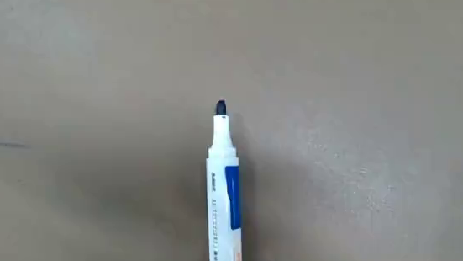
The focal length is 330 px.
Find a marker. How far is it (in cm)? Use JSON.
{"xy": [223, 161], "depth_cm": 13.3}
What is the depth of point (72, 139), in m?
0.161
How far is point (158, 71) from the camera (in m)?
0.159
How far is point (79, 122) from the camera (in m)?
0.161
